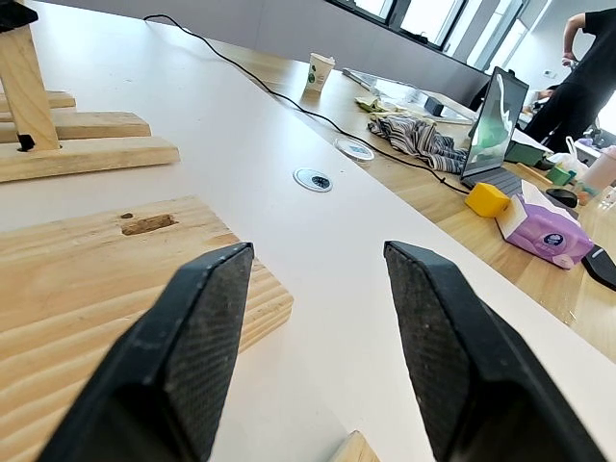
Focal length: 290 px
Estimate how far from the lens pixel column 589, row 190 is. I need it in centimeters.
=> 88.2
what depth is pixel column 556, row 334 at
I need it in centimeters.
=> 32.3
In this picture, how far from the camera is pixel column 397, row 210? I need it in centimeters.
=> 42.8
